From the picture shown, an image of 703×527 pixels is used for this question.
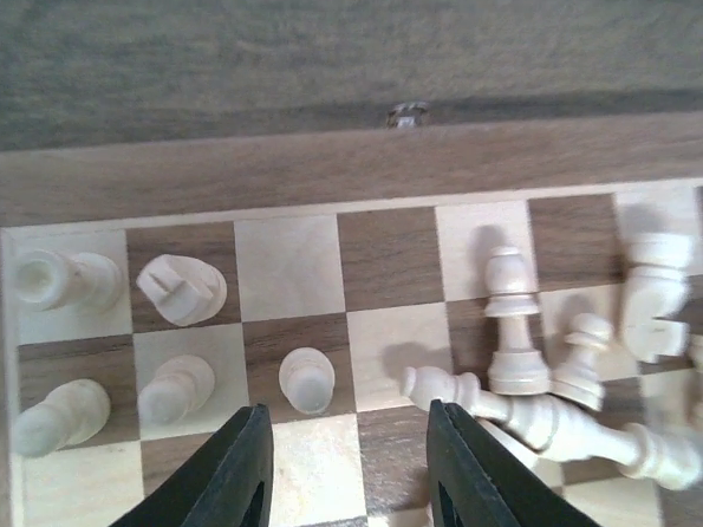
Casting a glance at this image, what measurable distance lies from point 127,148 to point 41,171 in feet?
0.080

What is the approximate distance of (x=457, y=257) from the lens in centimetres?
14.4

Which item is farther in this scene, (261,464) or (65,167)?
(65,167)

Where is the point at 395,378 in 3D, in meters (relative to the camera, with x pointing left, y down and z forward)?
(-0.013, 0.034, 0.138)

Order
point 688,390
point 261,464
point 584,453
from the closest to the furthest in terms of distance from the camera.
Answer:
point 261,464 < point 584,453 < point 688,390

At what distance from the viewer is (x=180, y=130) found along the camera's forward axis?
0.161 meters

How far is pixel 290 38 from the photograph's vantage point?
169 millimetres

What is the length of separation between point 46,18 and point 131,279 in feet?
0.339

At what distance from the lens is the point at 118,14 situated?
162 millimetres

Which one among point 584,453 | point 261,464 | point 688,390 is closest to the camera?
point 261,464

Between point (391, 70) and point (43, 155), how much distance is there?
11.9cm

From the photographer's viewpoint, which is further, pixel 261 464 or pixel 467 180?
pixel 467 180

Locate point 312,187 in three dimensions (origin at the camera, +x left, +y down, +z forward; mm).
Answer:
(12, -23, 140)

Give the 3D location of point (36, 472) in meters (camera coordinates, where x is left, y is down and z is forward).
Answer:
(0.086, 0.057, 0.124)

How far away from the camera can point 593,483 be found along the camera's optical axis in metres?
0.143

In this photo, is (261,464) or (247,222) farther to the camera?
(247,222)

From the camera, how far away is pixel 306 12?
17.0 centimetres

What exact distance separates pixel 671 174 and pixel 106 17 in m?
0.203

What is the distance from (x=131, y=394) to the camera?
12.9 cm

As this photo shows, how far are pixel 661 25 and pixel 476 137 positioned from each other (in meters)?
0.111

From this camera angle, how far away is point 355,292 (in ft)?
0.456

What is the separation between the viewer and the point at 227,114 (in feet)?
0.537

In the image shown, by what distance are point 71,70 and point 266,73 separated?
67 millimetres
